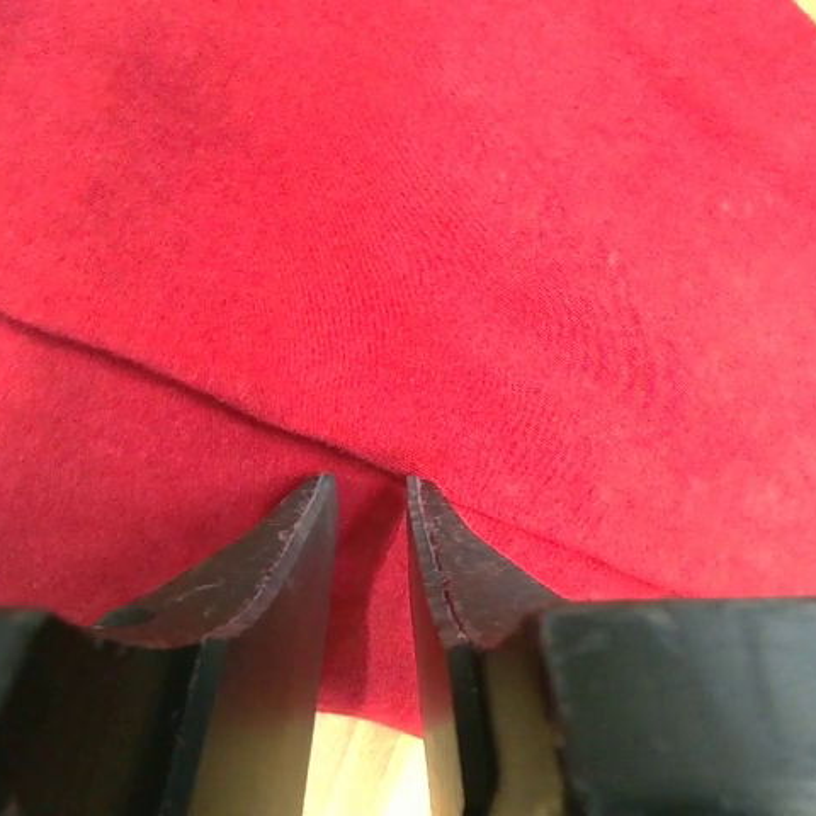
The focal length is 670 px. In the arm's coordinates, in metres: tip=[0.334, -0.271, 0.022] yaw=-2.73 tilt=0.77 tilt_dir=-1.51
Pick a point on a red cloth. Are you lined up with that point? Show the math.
Red cloth: pixel (583, 264)
Where the gripper would land, going straight down: (368, 489)
Error right in the image ≈ 0.055 m
Error up in the image ≈ 0.050 m
Image right, in the arm's axes = (cos(yaw), sin(yaw)) = (cos(-2.73), sin(-2.73)) = (-0.916, -0.400)
Image up, in the arm's axes = (-sin(yaw), cos(yaw)) = (0.400, -0.916)
Move = error right × image right + error up × image up = 0.055 × (-0.916, -0.400) + 0.050 × (0.400, -0.916) = (-0.030, -0.068) m
New position = tip + move = (0.334, -0.271) + (-0.030, -0.068) = (0.304, -0.339) m
Distance to move = √((-0.030)² + (-0.068)²) = 0.074 m
Lined up (within 0.02 m)? 0.074 ≥ 0.02, so no
